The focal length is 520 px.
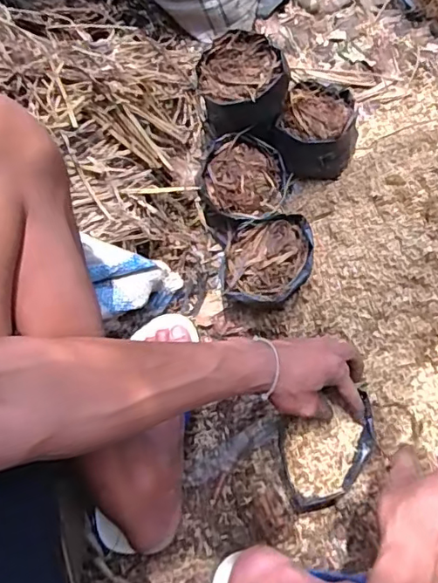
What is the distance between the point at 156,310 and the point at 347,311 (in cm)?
24.9

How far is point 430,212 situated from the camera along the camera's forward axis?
1.948ft

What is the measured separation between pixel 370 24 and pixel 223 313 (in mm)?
540

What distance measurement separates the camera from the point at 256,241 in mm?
648

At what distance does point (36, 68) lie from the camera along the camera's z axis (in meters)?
0.58

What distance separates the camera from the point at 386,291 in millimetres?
638

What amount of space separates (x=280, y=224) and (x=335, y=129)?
0.478 feet

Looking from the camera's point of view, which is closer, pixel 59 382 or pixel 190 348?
pixel 59 382

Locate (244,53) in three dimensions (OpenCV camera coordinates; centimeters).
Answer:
(3.4, -30.9, 63.0)

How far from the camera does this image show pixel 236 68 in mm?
629

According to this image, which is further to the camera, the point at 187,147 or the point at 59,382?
the point at 187,147

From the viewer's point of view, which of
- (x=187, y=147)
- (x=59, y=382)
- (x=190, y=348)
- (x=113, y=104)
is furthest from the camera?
(x=187, y=147)

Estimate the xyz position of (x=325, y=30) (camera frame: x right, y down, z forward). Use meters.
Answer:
(0.180, -0.444, 0.805)

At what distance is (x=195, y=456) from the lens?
68.8 centimetres

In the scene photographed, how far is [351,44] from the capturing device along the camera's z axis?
786mm

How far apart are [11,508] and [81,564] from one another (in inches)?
7.24

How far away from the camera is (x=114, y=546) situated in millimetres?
636

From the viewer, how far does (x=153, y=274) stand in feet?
2.19

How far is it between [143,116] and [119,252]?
0.18 metres

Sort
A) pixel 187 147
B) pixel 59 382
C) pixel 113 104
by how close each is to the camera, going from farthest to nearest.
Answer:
pixel 187 147, pixel 113 104, pixel 59 382

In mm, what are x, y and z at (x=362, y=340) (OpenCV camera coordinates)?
(184, 56, 662)

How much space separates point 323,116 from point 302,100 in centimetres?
3.9

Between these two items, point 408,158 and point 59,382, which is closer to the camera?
point 59,382
